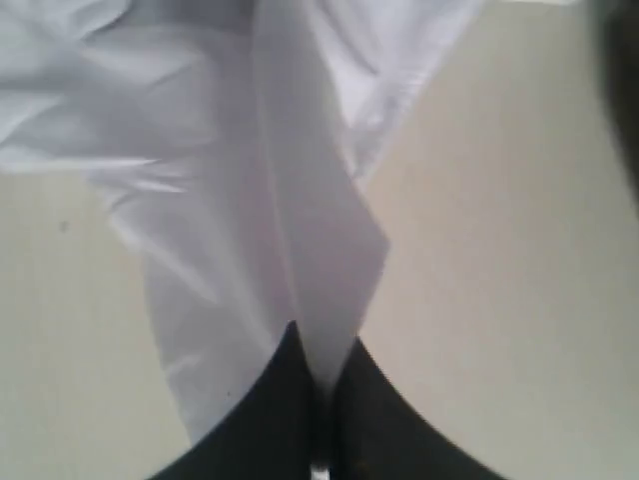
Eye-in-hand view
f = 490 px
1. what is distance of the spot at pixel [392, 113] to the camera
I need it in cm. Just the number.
24.0
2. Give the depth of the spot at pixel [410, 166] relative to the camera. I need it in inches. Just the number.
9.5
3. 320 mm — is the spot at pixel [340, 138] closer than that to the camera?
yes
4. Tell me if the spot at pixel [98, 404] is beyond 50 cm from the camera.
no
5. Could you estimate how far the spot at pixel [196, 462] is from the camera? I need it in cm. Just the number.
6.3
